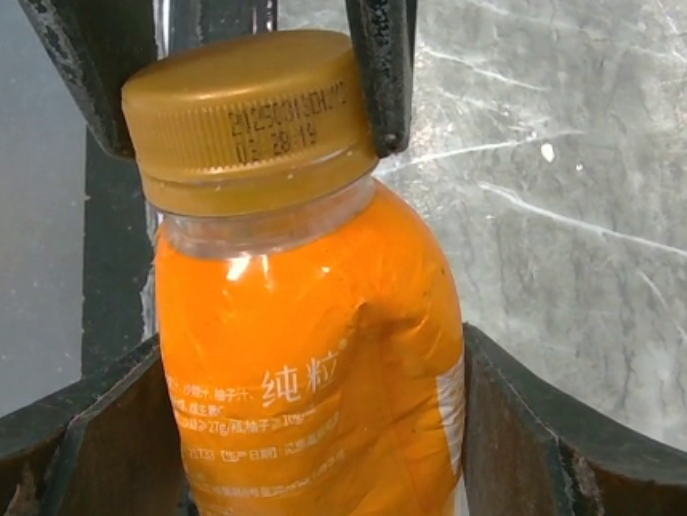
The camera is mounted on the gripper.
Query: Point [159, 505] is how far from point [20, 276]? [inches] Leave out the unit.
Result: 11.9
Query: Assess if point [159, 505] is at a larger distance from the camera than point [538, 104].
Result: no
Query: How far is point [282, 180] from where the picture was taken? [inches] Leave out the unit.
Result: 3.5
